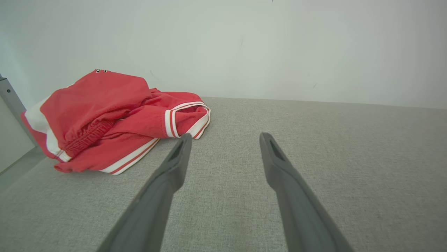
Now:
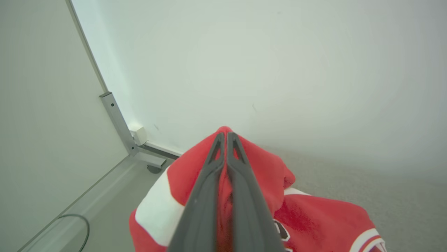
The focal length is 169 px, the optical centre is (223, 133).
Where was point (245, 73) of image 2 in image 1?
[134, 41]
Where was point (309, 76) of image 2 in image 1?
[180, 38]
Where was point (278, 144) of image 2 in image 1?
hidden
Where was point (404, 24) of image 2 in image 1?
out of view
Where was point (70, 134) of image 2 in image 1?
out of view
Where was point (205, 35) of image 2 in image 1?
[93, 11]
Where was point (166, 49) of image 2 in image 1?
[59, 27]
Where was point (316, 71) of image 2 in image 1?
[183, 34]
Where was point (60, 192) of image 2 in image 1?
out of view
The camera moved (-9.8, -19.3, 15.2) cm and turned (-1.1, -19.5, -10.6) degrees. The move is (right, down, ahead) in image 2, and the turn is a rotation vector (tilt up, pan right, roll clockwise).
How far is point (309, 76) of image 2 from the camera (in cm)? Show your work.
In image 1: (180, 38)
Lens distortion: small
With the camera's turn undone = (180, 38) rotated by (1.1, 19.5, 10.6) degrees = (256, 34)
Shift in x = 256 - 309 = -53 px
Pixels from centre = 256 - 223 = 33 px
Depth = (focal length * move right - pixels from centre * move ahead) / shift = (169 * (-9.8) - 33 * 15.2) / (-53) = (-1656.2 - 501.6) / (-53) = -2157.8 / (-53) = 40.7 cm
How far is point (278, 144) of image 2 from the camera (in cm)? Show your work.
In image 1: hidden, so can't triangulate
Estimated depth ≈ 52.3 cm
